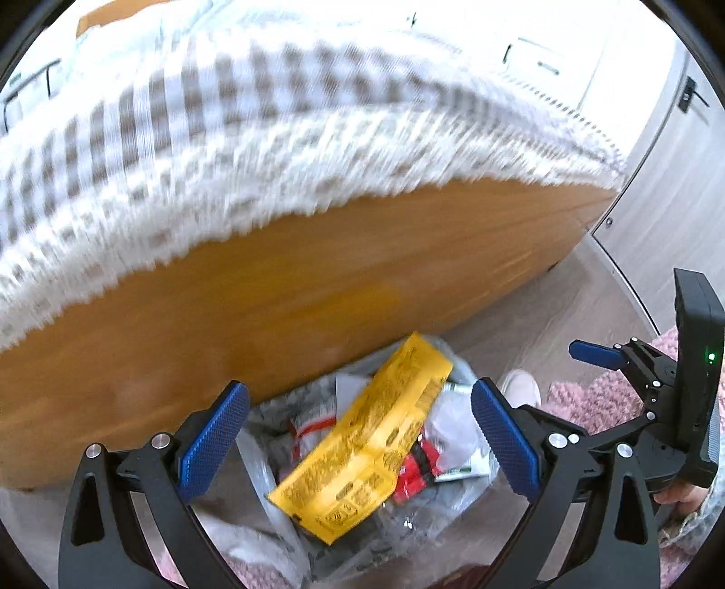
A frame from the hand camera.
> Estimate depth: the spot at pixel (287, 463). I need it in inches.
10.5 in
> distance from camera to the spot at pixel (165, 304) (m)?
0.089 m
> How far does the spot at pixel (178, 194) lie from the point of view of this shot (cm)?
6.4 cm
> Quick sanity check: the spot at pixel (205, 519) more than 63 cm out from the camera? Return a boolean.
False
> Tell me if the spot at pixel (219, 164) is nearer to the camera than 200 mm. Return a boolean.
True
